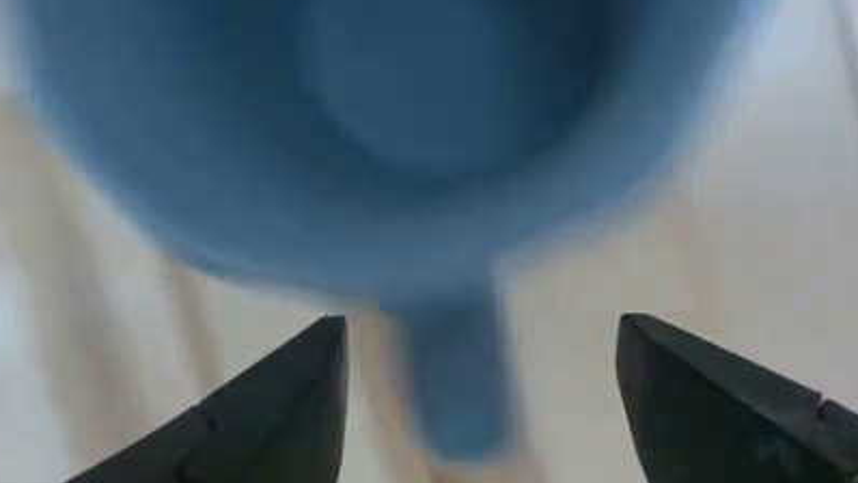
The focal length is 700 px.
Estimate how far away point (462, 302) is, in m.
0.17
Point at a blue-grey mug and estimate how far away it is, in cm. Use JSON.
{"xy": [378, 29], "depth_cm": 16.7}
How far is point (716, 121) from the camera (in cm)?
15.8
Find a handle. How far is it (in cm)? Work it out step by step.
Pixel: (460, 380)
Opposite edges: (439, 293), (484, 461)
Size in the image = √((484 − 439)² + (461 − 293)²) = 174 px
Real size ≈ 4.4 cm
Depth = focal length × real size / size in the image = 700 × 4.4 / 174 = 17.7 cm
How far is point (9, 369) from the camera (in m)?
0.19
